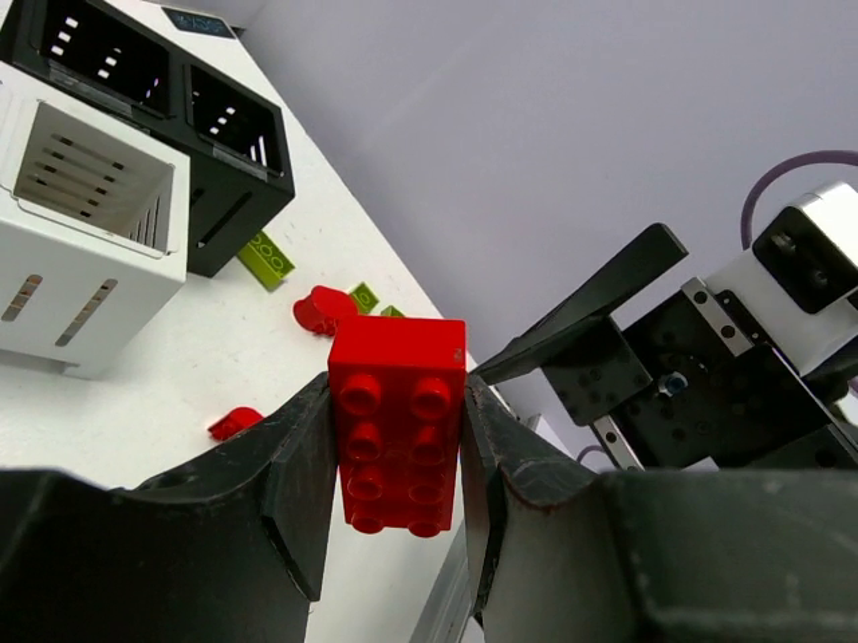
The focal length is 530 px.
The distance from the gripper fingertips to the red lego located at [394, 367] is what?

around 32 mm

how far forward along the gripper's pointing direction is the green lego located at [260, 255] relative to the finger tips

around 302 mm

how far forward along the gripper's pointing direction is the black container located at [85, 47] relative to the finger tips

around 305 mm

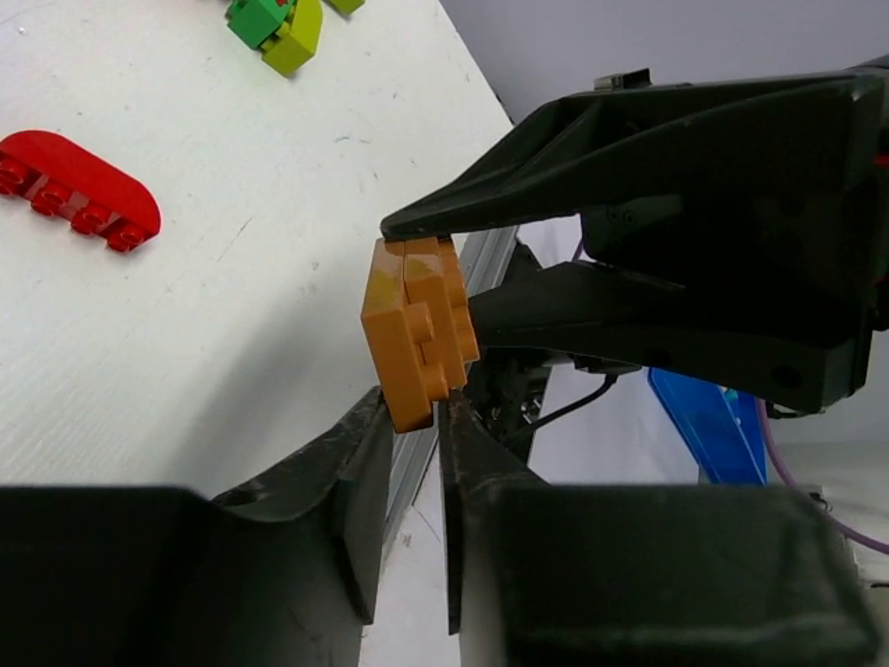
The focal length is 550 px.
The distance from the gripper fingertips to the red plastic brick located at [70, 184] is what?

around 179 mm

